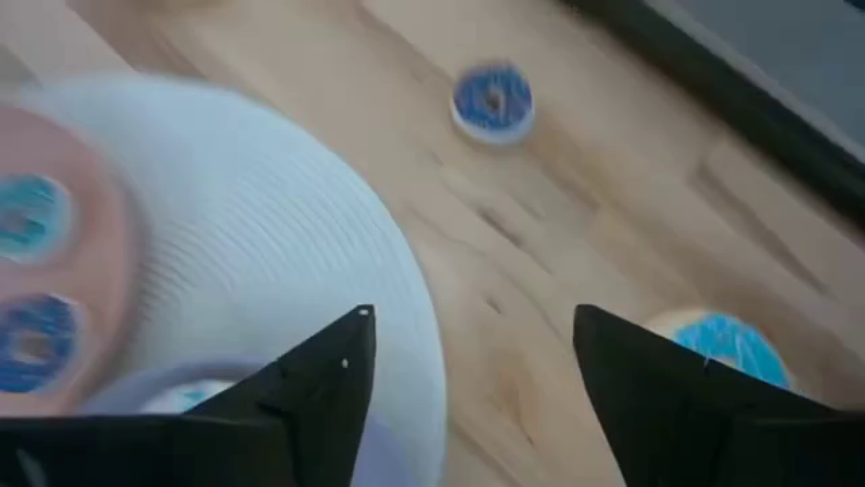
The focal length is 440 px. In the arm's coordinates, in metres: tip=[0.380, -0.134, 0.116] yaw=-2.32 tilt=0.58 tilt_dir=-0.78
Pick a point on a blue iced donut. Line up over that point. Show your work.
Blue iced donut: at (37, 315)
Where the gripper would land: (448, 333)
Offset right in the image ≈ -0.200 m
Offset up in the image ≈ 0.007 m
Image right, in the arm's axes = (cos(yaw), sin(yaw)) = (cos(-2.32), sin(-2.32)) = (-0.681, -0.732)
Image up, in the arm's axes = (-sin(yaw), cos(yaw)) = (0.732, -0.681)
Move = offset right × image right + offset up × image up = -0.200 × (-0.681, -0.732) + 0.007 × (0.732, -0.681) = (0.141, 0.142) m
New position = tip + move = (0.380, -0.134) + (0.141, 0.142) = (0.521, 0.008) m
Length of the move = √(0.141² + 0.142²) = 0.200 m
Already lined up (within 0.02 m)? 0.200 ≥ 0.02, so no
